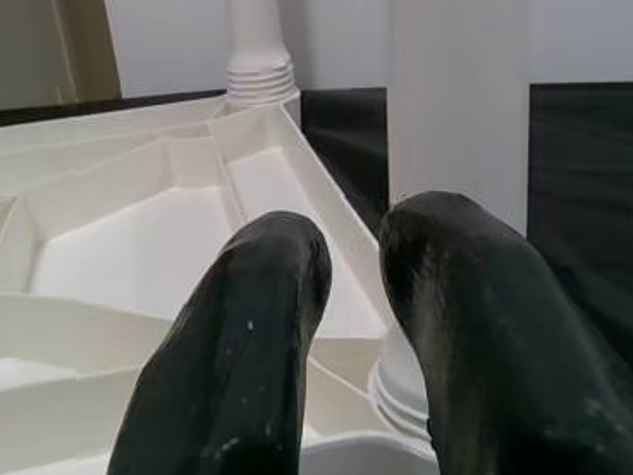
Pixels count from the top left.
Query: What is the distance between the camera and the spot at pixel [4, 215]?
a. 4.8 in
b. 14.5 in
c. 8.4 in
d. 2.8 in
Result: b
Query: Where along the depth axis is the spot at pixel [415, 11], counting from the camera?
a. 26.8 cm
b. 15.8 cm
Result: b
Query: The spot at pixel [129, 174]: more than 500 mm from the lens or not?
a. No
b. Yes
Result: a
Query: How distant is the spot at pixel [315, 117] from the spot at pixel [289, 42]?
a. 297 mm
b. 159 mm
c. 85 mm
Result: c
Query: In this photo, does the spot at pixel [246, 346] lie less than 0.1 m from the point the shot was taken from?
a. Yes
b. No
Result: a
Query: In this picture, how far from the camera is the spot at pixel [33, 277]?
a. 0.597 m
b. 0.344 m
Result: b
